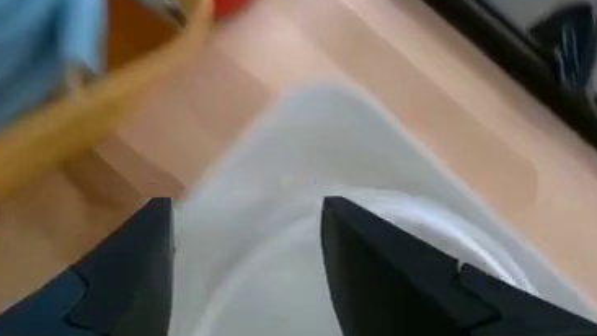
Input: Give me the range from the camera to the spot at (88,113). Round it.
Output: Approximately 6in.
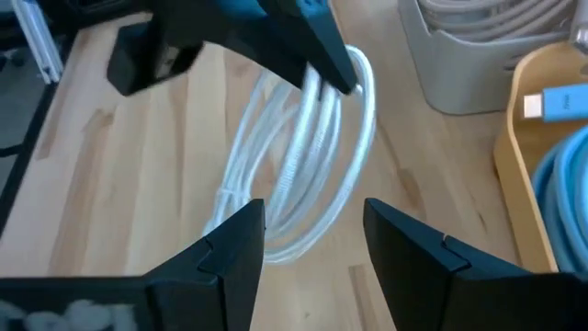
Input: Give me the range from the camera to the spot at (170,122). Round it.
Output: Approximately 12in.
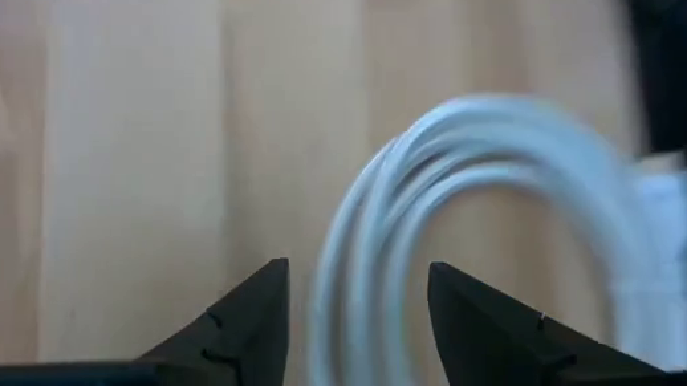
Input: Give me the range from the camera to the spot at (593,297). Round it.
Output: Approximately 7in.
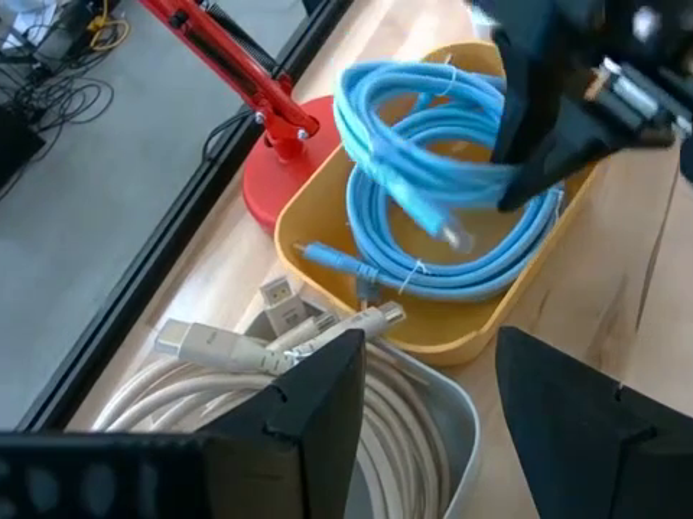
Input: Give me the range from the camera to the spot at (78,316). Round it.
Output: Approximately 68in.
